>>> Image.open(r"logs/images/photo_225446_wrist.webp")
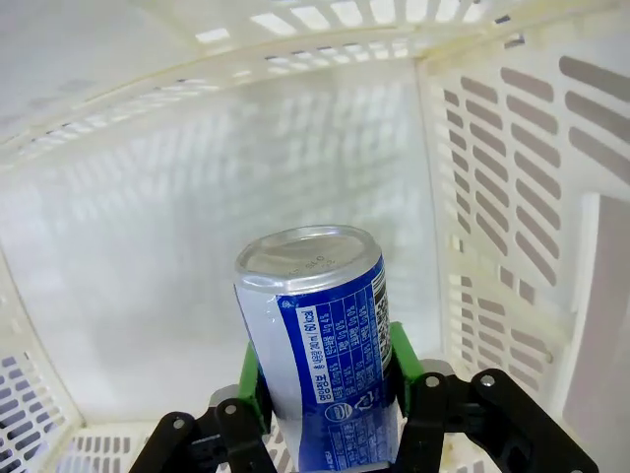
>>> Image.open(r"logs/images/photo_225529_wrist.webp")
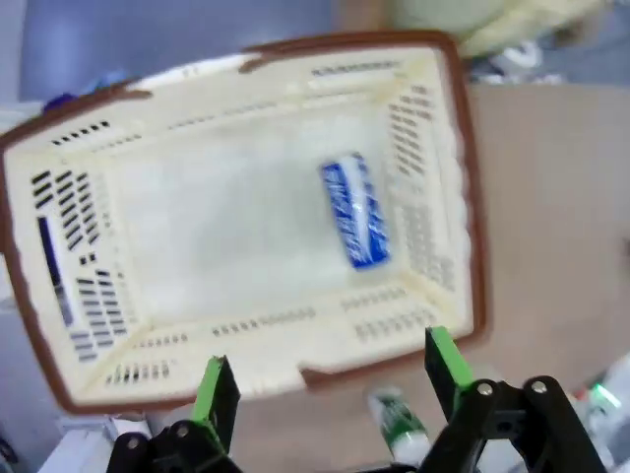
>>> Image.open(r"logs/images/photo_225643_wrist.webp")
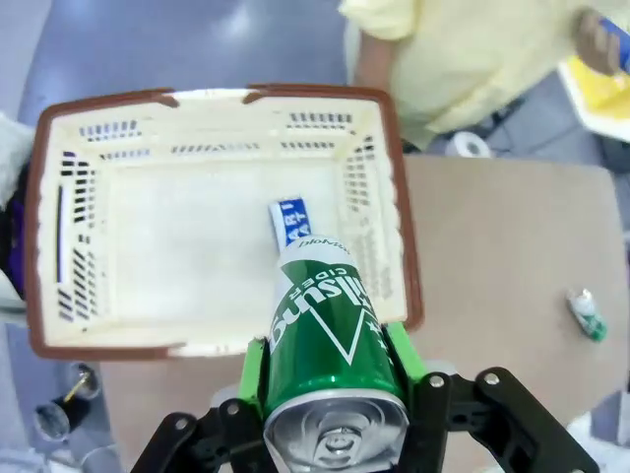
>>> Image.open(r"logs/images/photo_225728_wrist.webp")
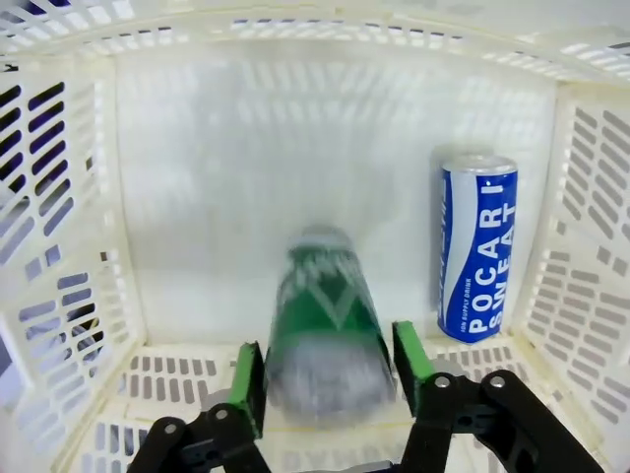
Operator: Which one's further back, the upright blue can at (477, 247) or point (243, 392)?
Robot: the upright blue can at (477, 247)
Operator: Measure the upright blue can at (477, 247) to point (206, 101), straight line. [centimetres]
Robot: 20.5 cm
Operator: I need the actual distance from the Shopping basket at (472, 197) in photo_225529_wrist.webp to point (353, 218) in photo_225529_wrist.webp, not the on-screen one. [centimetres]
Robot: 19.1 cm
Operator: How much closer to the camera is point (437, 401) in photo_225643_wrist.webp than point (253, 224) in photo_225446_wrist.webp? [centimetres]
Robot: 12.1 cm
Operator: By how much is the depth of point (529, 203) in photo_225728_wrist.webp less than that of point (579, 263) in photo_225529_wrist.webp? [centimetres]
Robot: 26.6 cm
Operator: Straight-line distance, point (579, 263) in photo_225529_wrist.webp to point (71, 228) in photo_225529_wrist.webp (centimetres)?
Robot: 75.7 cm
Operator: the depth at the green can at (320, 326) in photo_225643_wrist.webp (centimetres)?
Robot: 12.2 cm
